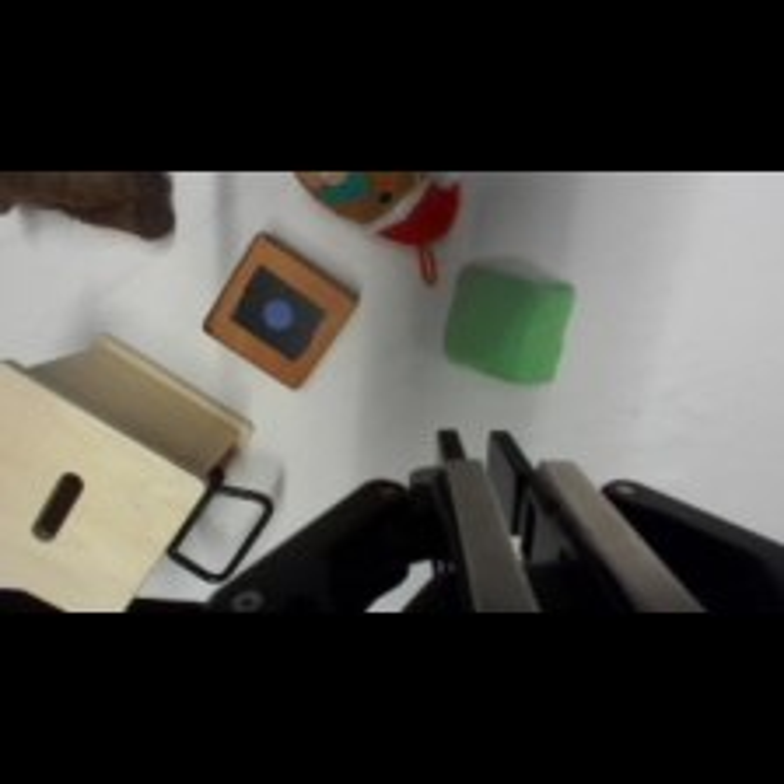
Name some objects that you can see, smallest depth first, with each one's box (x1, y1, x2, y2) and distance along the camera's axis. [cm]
- wooden box: [0, 340, 252, 612], 28.6 cm
- gingerbread plush toy: [298, 172, 462, 287], 28.8 cm
- brown plush toy: [0, 172, 175, 242], 31.6 cm
- orange square frame: [203, 234, 357, 388], 32.4 cm
- green block: [444, 270, 578, 385], 32.4 cm

